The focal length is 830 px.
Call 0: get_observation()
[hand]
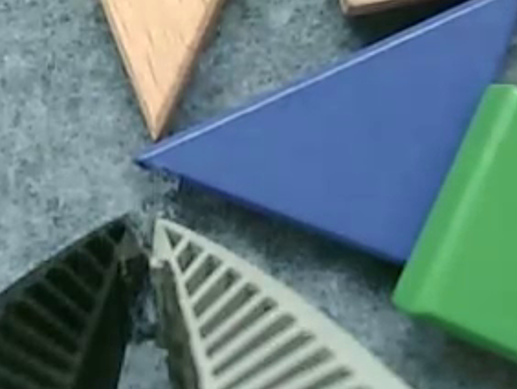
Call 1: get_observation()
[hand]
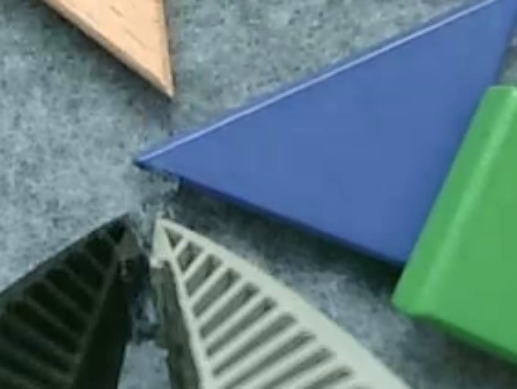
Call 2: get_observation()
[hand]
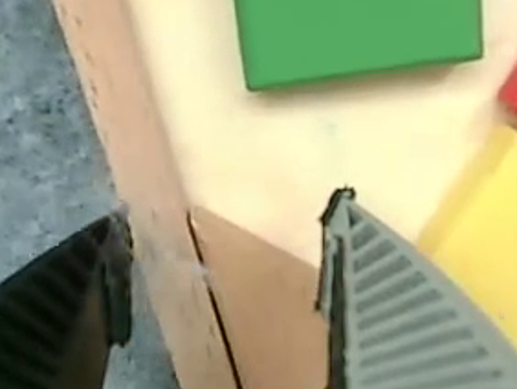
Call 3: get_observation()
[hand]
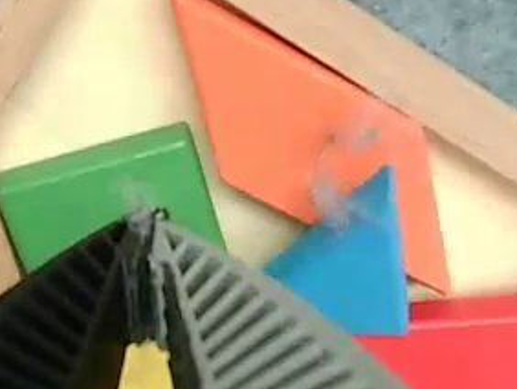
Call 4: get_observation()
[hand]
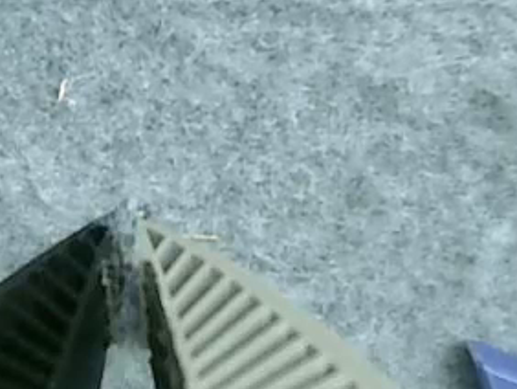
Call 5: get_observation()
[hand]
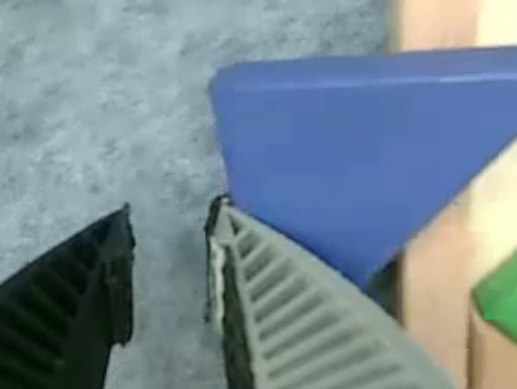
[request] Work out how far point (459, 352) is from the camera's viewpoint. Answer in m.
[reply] 0.130
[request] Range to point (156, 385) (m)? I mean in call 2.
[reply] 0.155
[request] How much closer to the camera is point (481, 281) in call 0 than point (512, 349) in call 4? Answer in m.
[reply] 0.046
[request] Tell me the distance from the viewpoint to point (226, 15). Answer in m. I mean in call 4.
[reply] 0.135
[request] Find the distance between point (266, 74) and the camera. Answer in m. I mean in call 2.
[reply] 0.123
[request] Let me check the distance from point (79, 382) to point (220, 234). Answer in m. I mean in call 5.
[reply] 0.029
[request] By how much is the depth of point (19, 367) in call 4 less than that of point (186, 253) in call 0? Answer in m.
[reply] 0.024
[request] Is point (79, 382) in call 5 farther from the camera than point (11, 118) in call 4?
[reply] no
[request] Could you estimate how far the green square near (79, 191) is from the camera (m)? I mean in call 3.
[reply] 0.140
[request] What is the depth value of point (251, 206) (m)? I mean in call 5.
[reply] 0.118
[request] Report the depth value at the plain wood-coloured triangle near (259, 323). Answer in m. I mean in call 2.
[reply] 0.140
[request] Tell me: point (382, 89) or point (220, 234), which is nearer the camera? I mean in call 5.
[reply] point (382, 89)
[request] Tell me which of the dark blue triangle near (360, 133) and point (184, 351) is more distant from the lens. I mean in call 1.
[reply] dark blue triangle near (360, 133)
